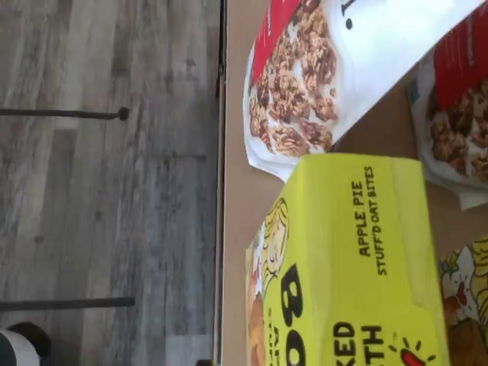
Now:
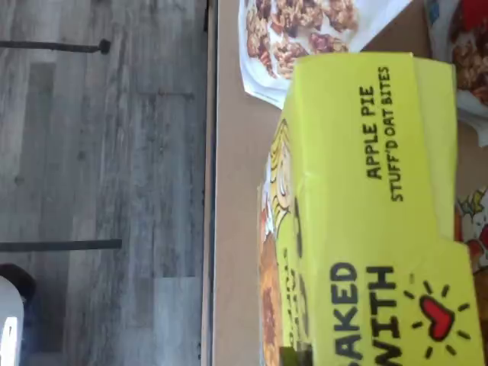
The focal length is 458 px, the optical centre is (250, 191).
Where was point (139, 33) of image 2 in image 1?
[156, 101]
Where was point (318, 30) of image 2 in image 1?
[307, 119]
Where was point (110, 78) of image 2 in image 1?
[128, 142]
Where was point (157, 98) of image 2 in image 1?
[171, 161]
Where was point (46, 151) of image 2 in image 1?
[65, 212]
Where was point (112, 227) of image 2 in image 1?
[126, 285]
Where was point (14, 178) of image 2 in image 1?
[34, 238]
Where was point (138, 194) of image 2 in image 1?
[151, 252]
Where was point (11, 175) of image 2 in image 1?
[31, 236]
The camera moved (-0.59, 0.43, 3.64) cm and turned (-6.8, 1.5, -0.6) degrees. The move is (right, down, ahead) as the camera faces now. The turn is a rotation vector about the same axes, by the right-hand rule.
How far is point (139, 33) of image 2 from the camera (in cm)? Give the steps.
In image 1: (156, 101)
Lens distortion: small
With the camera's turn undone = (156, 101) rotated by (6.8, -1.5, 0.6) degrees = (142, 41)
Parallax in y = 41 - 33 = 8 px, too small to triangulate
Depth: about 110.3 cm
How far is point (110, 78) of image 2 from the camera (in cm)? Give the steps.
In image 1: (128, 142)
Lens distortion: small
With the camera's turn undone = (128, 142) rotated by (6.8, -1.5, 0.6) degrees = (113, 84)
Parallax in y = 84 - 78 = 6 px, too small to triangulate
Depth: about 106.3 cm
